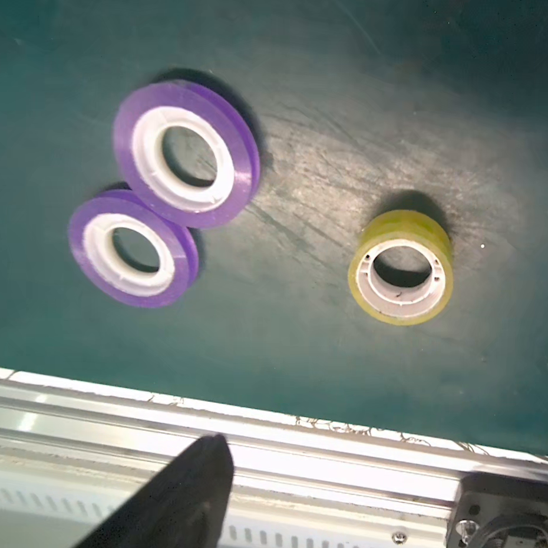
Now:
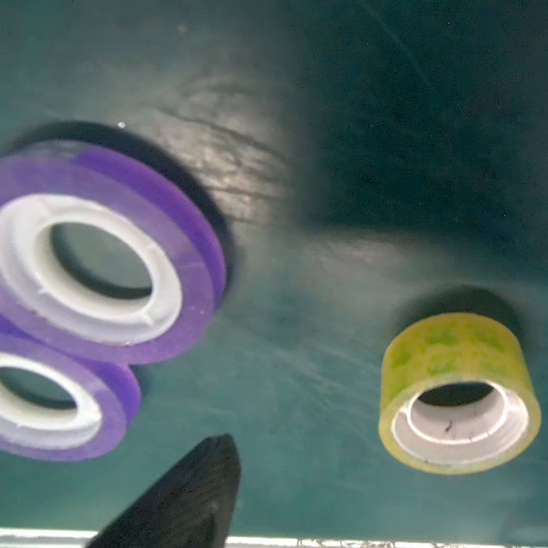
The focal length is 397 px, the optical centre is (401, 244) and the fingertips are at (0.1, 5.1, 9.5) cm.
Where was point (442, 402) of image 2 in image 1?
[395, 281]
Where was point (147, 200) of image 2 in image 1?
[221, 115]
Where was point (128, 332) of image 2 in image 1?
[198, 206]
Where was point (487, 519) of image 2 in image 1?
[439, 415]
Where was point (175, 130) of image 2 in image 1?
[242, 79]
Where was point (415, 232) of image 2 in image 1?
[377, 149]
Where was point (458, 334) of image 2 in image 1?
[402, 218]
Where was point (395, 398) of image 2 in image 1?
[359, 254]
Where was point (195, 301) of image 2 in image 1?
[241, 183]
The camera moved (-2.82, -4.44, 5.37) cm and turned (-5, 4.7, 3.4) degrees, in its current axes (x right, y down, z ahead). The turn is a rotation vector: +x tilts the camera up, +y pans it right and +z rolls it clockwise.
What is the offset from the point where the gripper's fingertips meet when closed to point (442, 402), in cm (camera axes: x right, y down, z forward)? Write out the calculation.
Same point in image 1: (395, 281)
Lens distortion: small
With the camera's turn undone = (395, 281) rotated by (5, -4.7, -3.4) degrees = (364, 248)
Parallax in y = 248 − 402 = -154 px
Pixels from centre = 248 − 244 = 4 px
Depth = (focal length × move down − pixels from centre × move ahead) ÷ parallax = (397 × (-4.44) − 4 × 5.37) ÷ (-154) = (-1762.68 − 21.48) ÷ (-154) = -1784.16 ÷ (-154) = 11.6 cm
Right of the camera ≈ 1.2 cm
Down from the camera ≈ 4.3 cm
From the fingertips = (right, down, depth) − fingertips = (1.2, 4.3, 11.6) − (0.1, 5.1, 9.5) = (1.1, -0.8, 2.1) cm
Would closing now pinch that exact spot? no
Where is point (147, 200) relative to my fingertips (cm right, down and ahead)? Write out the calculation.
Same point in image 1: (221, 115)
Lens distortion: small, but non-square pixels can throw off triangulation
Depth by eye ≈ 8.2 cm
Right of the camera = (x − centre x) × depth ÷ focal length = (147 − 401) × 8.2 ÷ 397 = -5.2 cm
Down from the camera = (y − centre y) × depth ÷ focal length = (200 − 244) × 8.2 ÷ 397 = -0.9 cm
From the fingertips = (right, down, depth) − fingertips = (-5.2, -0.9, 8.2) − (0.1, 5.1, 9.5) = (-5.3, -6.0, -1.3) cm
Would closing now pinch that exact spot? no
